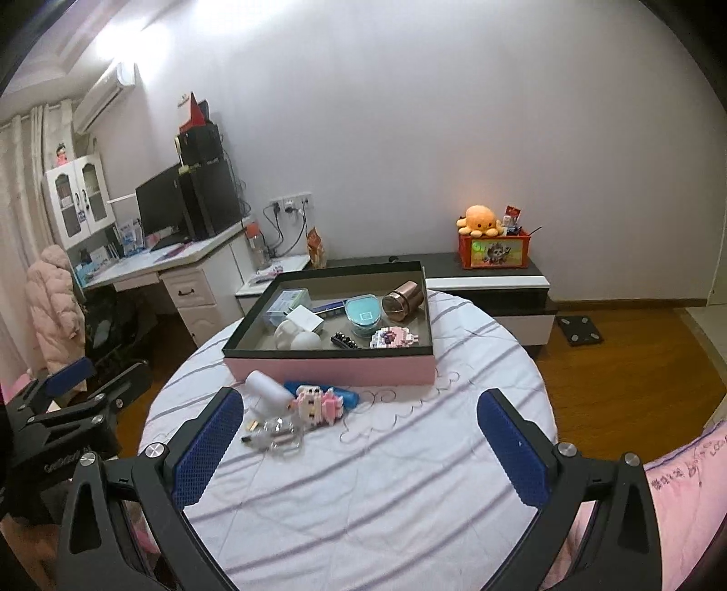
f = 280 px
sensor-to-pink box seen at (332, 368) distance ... 0.34 m
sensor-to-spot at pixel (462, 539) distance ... 0.17 m
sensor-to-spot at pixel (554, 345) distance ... 1.23 m
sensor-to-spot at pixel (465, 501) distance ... 0.20 m
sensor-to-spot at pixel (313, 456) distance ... 0.27 m
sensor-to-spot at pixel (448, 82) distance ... 0.93 m
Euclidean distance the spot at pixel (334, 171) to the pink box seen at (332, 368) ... 1.22 m
